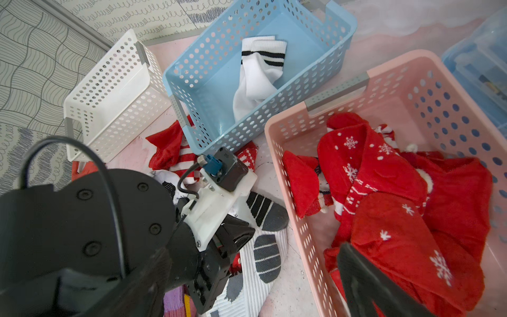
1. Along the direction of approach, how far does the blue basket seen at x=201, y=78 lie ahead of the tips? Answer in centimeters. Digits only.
37.7
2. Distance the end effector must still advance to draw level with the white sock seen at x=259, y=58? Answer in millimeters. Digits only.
261
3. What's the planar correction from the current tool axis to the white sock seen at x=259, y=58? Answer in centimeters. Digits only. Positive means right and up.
1.1, 8.9
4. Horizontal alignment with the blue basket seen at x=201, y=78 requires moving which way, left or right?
left
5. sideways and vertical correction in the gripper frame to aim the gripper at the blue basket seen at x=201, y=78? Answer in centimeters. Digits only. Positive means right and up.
-11.8, 5.2
